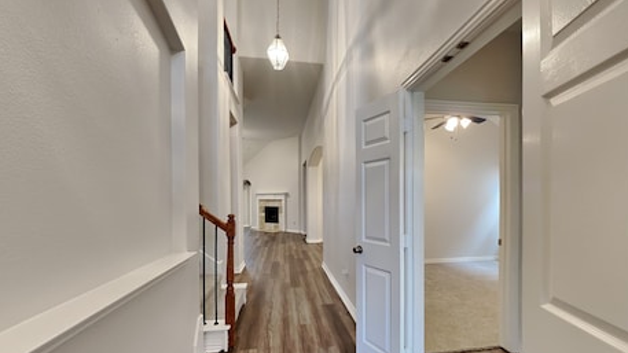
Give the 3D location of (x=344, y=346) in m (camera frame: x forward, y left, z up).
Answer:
(2.64, -0.28, -1.52)

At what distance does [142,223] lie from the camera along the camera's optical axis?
5.39 feet

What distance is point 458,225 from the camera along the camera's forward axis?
6046mm

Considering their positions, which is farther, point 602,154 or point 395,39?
point 395,39

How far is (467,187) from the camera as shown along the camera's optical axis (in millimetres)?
6120

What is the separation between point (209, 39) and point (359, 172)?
2.29m

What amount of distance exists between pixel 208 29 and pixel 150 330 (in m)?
3.04

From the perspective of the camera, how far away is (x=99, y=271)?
1267 millimetres

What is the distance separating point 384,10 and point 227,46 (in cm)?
300

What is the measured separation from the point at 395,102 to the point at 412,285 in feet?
4.00

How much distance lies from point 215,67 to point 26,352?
10.9 feet

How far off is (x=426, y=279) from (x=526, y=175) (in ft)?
14.2

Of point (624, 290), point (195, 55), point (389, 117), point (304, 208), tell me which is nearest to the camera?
point (624, 290)

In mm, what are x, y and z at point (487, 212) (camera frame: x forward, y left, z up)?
(6098, -3530, -745)

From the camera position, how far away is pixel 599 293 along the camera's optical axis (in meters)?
0.64

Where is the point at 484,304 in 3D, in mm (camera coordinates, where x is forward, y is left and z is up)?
(3574, -2080, -1562)

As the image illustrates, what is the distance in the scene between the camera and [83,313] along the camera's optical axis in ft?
3.30

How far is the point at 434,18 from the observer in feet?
5.68

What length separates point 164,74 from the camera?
207 cm

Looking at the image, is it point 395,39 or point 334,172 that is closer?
point 395,39

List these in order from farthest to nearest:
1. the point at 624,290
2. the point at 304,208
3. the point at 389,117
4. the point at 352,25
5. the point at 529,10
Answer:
the point at 304,208 > the point at 352,25 > the point at 389,117 > the point at 529,10 > the point at 624,290

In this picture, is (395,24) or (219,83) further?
(219,83)

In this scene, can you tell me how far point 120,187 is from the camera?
4.71ft
